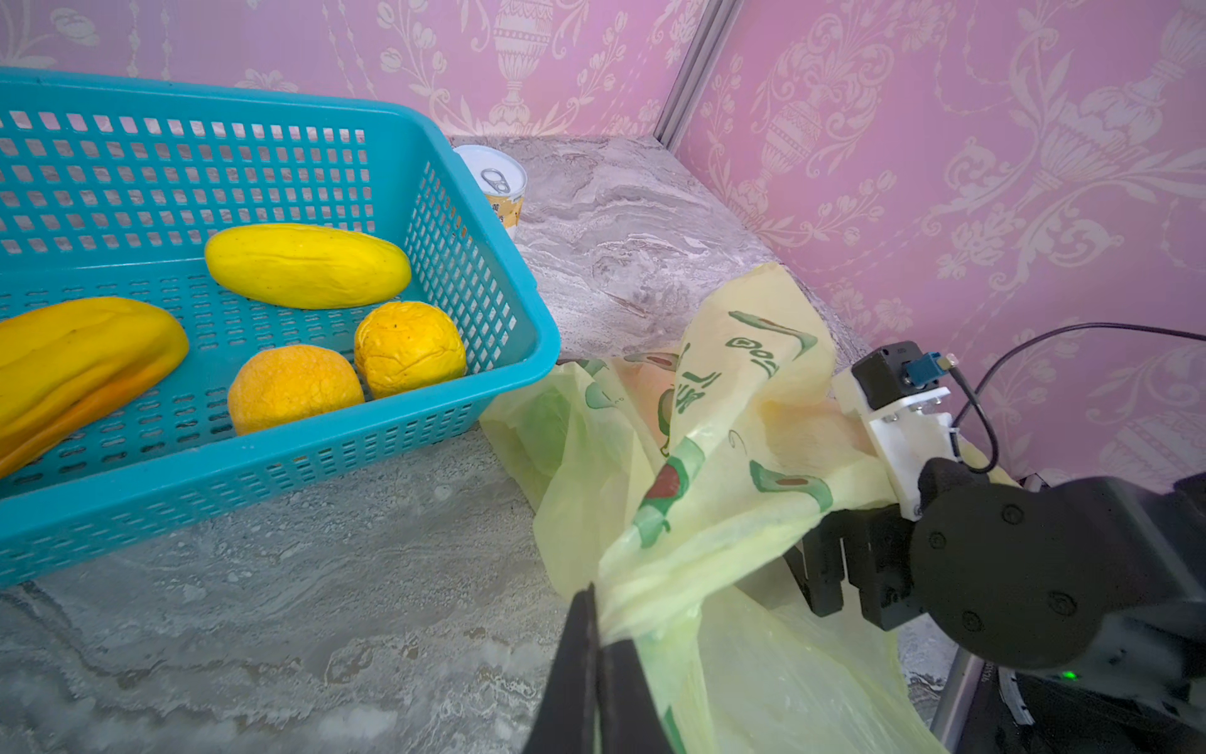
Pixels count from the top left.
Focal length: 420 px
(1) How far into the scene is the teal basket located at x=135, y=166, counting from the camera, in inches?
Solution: Around 10.7in.
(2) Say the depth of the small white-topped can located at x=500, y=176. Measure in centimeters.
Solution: Around 40.8cm.
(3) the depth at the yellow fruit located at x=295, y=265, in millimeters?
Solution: Around 287mm.
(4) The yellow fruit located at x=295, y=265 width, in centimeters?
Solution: Around 5.6cm.
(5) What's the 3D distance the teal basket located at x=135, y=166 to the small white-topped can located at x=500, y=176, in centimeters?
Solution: Around 25.0cm.
